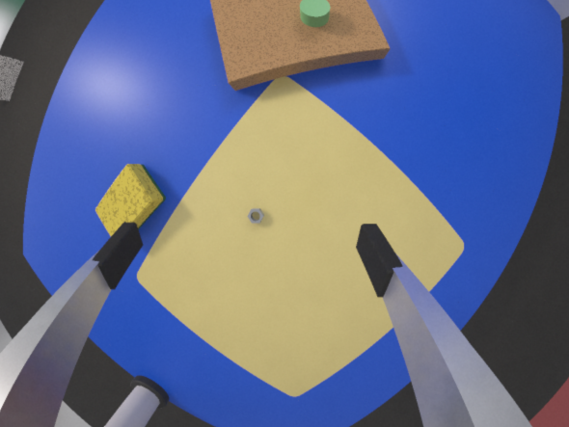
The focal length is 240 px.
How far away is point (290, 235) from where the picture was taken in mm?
277

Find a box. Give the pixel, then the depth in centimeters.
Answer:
(281, 35), 21.4 centimeters

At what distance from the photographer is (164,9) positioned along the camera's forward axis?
24.1 centimetres

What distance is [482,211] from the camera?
24.9cm

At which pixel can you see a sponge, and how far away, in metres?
(130, 199), 0.254 metres

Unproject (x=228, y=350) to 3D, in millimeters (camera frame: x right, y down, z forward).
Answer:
(-84, 208, 314)

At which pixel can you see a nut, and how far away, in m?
[254,220], 0.272 m

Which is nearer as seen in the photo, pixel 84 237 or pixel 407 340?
pixel 407 340

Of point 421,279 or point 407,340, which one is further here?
point 421,279

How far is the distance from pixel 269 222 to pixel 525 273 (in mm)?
1517

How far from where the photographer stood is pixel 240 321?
303 millimetres

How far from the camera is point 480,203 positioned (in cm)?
24.8

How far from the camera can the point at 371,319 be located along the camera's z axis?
286 mm

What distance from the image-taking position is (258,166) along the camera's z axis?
0.268 m

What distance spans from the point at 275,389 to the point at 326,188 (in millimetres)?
331

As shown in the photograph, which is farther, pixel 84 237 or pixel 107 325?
pixel 107 325

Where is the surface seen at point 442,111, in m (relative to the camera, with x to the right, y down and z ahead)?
(0.200, -0.127, 0.236)

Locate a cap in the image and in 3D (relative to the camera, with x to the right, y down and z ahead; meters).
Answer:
(314,11), at (0.034, -0.213, 0.187)

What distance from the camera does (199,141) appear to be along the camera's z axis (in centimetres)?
27.0

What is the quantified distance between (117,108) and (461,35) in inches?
20.70
